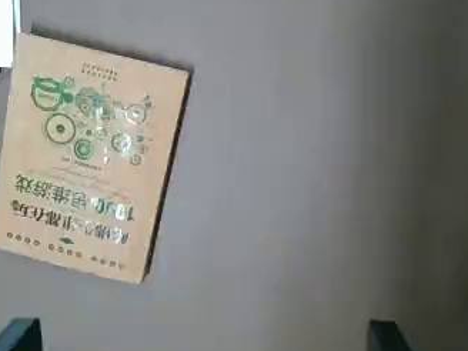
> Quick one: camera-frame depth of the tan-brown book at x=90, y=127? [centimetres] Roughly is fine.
56 cm
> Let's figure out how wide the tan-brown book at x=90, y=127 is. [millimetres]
173 mm
